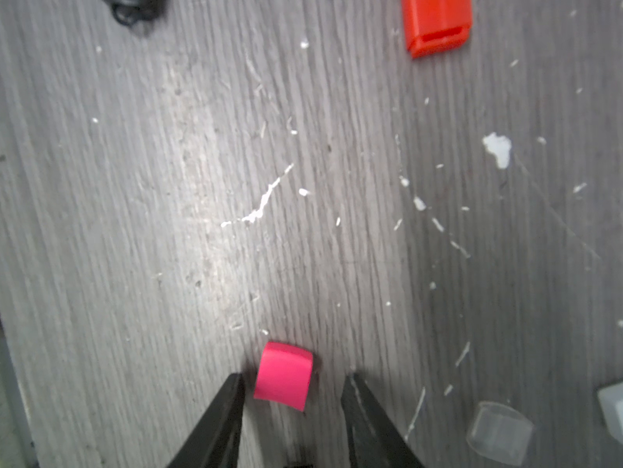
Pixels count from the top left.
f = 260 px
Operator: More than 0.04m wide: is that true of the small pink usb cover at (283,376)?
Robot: no
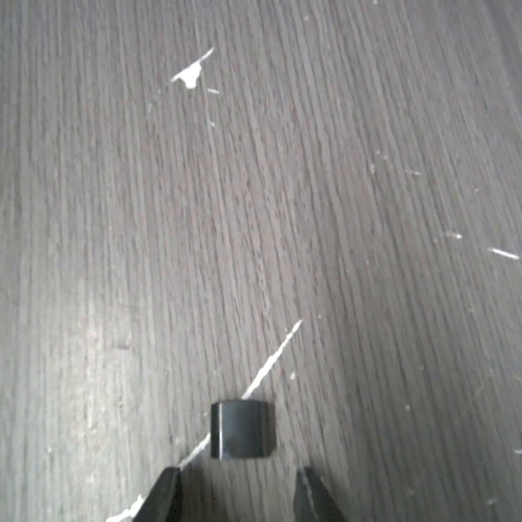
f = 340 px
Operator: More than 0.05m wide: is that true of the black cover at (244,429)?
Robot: no
